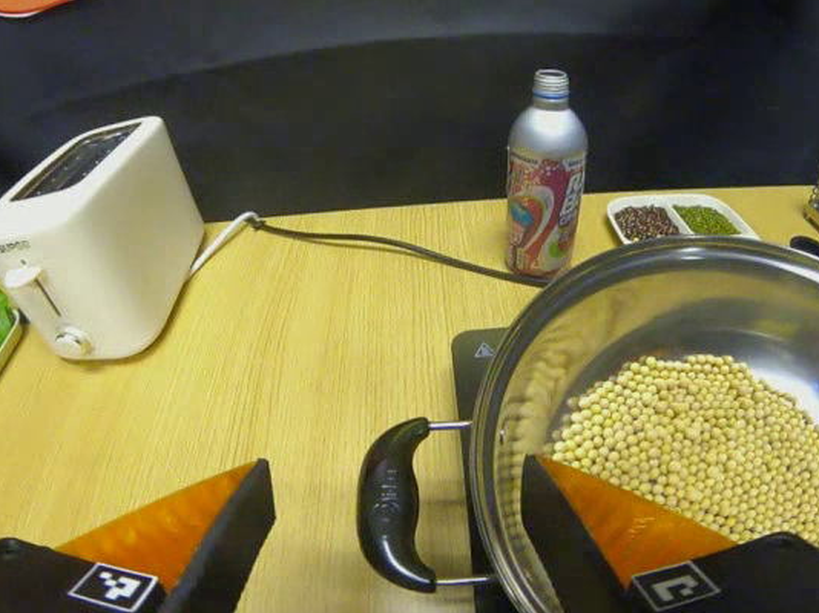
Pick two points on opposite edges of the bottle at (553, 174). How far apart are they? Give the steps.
Actual size ~ 6.0 cm
Opposite edges: (506, 174), (585, 174)
Size in pixels = 585 - 506 = 79 px
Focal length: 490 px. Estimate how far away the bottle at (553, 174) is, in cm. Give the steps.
Distance = focal length * actual size / size in pixels = 490 * 6.0 / 79 = 37.2 cm
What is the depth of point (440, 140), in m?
0.582
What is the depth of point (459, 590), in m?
0.208
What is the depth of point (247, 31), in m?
0.485
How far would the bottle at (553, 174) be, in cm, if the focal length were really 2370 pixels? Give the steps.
Distance = focal length * actual size / size in pixels = 2370 * 6.0 / 79 = 180.0 cm
